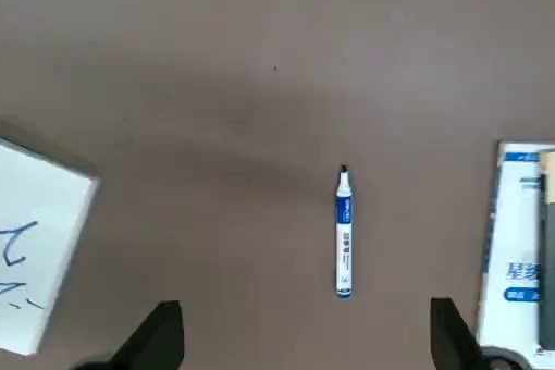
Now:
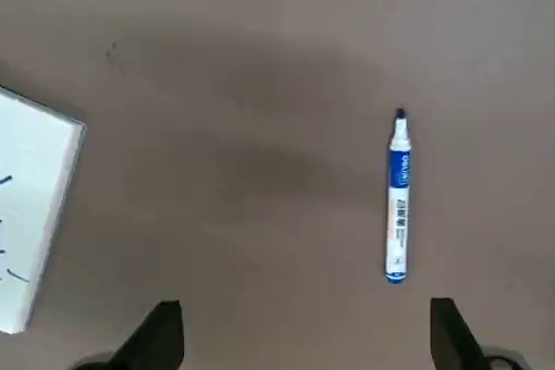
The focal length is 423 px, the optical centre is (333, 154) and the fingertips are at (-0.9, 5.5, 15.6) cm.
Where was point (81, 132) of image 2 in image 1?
[96, 185]
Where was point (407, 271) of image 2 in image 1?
[352, 288]
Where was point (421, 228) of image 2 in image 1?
[361, 253]
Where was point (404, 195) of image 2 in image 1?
[348, 229]
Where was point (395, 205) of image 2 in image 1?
[342, 237]
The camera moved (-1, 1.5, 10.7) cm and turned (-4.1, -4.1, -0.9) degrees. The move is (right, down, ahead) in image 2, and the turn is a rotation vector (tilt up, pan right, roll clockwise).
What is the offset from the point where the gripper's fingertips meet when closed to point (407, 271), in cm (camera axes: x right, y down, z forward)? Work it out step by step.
In image 1: (352, 288)
Lens distortion: small
Corrected for the turn = (352, 288) rotated by (4.1, 4.1, 0.9) degrees = (380, 257)
Shift in x = 380 - 407 = -27 px
Pixels from centre = 380 - 333 = 47 px
Depth = (focal length * move right - pixels from centre * move ahead) / shift = (423 * (-1) - 47 * 10.7) / (-27) = (-423 - 502.9) / (-27) = -925.9 / (-27) = 34.3 cm
Right of the camera ~ 6.1 cm
Down from the camera ~ 9.6 cm
From the fingertips = (right, down, depth) - fingertips = (6.1, 9.6, 34.3) - (-0.9, 5.5, 15.6) = (7.0, 4.1, 18.7) cm
Would closing now pinch that exact spot? no
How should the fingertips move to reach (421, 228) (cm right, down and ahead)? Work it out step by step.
In image 1: (361, 253)
Lens distortion: small
Corrected for the turn = (361, 253) rotated by (4.1, 4.1, 0.9) degrees = (390, 223)
Shift in x = 390 - 421 = -31 px
Pixels from centre = 390 - 333 = 57 px
Depth = (focal length * move right - pixels from centre * move ahead) / shift = (423 * (-1) - 57 * 10.7) / (-31) = (-423 - 609.9) / (-31) = -1032.9 / (-31) = 33.3 cm
Right of the camera = (x - centre x) * depth / focal length = (421 - 333) * 33.3 / 423 = 6.9 cm
Down from the camera = (y - centre y) * depth / focal length = (228 - 154) * 33.3 / 423 = 5.8 cm
From the fingertips = (right, down, depth) - fingertips = (6.9, 5.8, 33.3) - (-0.9, 5.5, 15.6) = (7.8, 0.3, 17.7) cm
Would closing now pinch that exact spot? no
